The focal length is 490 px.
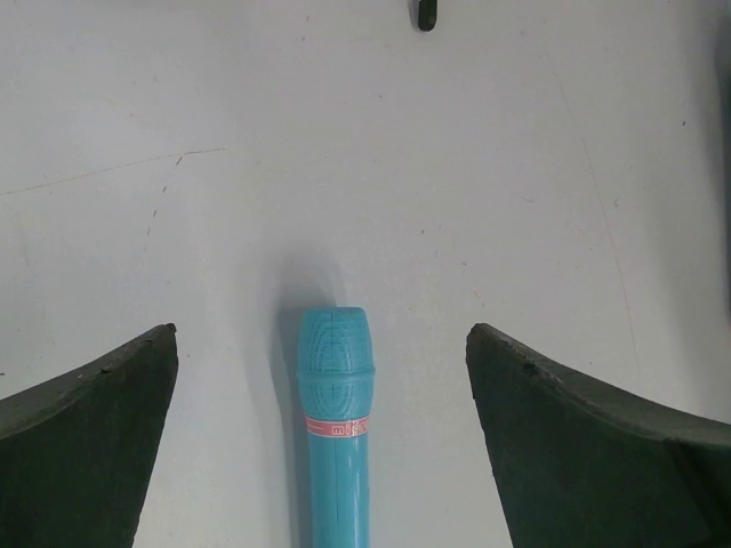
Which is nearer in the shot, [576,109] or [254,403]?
[254,403]

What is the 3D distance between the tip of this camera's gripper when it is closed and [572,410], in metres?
0.078

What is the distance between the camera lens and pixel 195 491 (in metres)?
0.274

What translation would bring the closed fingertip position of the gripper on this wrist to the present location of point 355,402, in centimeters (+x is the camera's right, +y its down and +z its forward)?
(0.8, 5.1, 12.1)

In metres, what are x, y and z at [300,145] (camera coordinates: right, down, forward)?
(-0.042, -0.082, 0.311)

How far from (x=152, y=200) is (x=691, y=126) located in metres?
0.434

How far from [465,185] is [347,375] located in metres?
0.165

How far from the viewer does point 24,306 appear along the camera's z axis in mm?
250

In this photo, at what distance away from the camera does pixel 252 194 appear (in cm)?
29.8

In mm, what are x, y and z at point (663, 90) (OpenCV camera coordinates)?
(245, -152, 425)

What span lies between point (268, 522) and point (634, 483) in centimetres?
26.4

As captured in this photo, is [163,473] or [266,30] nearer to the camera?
[163,473]

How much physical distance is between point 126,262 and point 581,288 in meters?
0.318

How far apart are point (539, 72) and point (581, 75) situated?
4.0cm

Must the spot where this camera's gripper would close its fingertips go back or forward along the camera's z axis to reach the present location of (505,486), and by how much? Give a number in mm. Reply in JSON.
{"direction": "back", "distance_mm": 27}

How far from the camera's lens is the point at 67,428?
0.082 metres

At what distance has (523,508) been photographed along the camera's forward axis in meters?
0.111

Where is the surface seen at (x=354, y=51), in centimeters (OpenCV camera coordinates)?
(-0.8, -14.9, 32.9)

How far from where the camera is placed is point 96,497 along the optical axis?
92mm

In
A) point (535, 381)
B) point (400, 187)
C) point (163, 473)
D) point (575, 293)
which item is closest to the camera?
point (535, 381)

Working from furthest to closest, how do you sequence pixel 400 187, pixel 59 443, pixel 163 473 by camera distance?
pixel 400 187 > pixel 163 473 > pixel 59 443

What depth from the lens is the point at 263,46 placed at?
307 mm

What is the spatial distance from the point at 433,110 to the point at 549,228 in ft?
0.403

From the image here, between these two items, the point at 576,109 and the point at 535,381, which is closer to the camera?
the point at 535,381

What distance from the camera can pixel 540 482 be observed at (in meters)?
0.102

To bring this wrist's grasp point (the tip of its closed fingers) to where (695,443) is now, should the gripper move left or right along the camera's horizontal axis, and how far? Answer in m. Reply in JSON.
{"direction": "right", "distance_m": 0.054}

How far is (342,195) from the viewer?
318 millimetres
